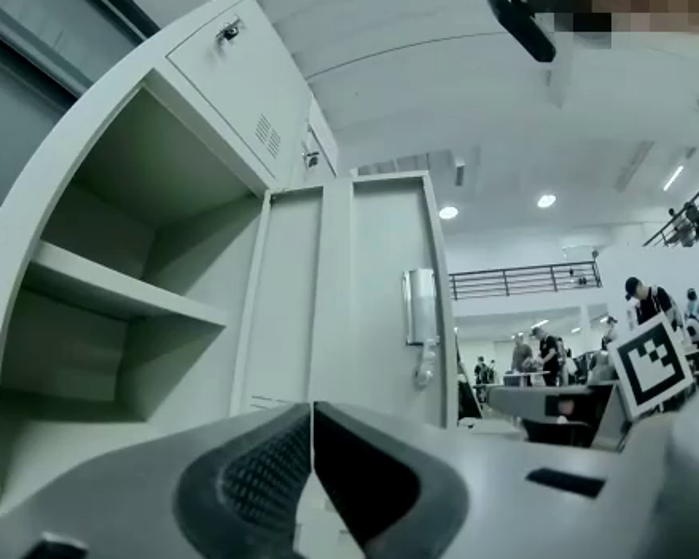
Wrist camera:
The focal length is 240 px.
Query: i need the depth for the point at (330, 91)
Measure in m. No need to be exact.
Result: Its depth is about 1.51 m.
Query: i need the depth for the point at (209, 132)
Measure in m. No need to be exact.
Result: Its depth is about 0.26 m.
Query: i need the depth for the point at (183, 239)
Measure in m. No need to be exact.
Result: Its depth is about 0.45 m.
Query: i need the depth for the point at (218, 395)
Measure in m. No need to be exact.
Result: Its depth is about 0.29 m.
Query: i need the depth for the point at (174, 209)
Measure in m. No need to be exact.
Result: Its depth is about 0.43 m.
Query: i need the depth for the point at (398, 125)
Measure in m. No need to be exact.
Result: Its depth is about 1.71 m.
